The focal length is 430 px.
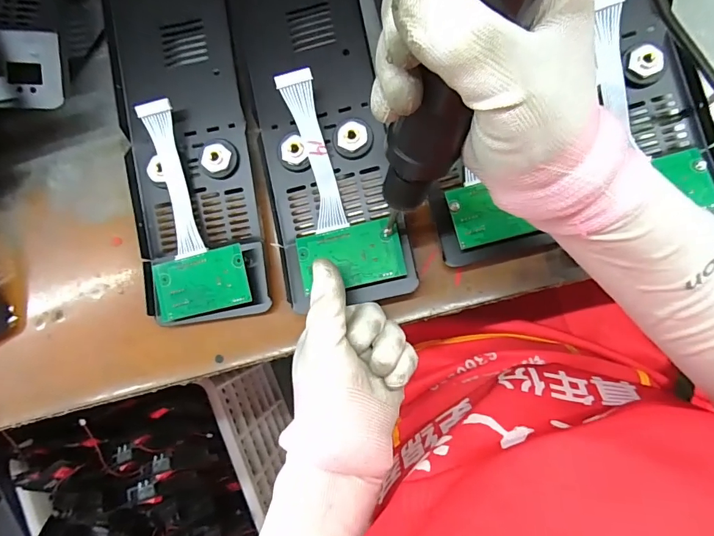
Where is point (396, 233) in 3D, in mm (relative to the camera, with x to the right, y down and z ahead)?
(28, -25, 305)

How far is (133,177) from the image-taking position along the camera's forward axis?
1.105 ft

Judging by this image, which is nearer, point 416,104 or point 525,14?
point 525,14

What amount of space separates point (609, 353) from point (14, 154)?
0.56 m

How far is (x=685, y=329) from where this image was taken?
0.23 m

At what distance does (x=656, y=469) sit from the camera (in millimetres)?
194

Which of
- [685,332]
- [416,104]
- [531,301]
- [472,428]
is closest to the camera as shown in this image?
[416,104]

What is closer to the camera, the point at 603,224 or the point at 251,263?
the point at 603,224

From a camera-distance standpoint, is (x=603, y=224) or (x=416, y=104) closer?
(x=416, y=104)

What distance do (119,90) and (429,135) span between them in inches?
10.67

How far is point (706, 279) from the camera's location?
0.672ft

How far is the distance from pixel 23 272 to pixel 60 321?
5.8 centimetres

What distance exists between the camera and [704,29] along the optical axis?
1.043 ft

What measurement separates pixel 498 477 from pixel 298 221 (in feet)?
0.71

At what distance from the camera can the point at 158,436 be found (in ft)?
2.31

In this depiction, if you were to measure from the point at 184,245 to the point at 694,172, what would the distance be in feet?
1.19

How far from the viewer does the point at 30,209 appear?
365mm

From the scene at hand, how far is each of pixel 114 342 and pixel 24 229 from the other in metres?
0.13

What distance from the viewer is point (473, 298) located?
32.4cm

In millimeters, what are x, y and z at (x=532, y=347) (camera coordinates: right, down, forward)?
(186, 84, 452)

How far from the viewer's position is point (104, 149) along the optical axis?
0.36 m

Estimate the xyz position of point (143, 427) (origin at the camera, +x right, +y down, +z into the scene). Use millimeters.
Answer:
(-345, 257, 689)

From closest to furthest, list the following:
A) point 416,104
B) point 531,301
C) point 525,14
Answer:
point 525,14 → point 416,104 → point 531,301
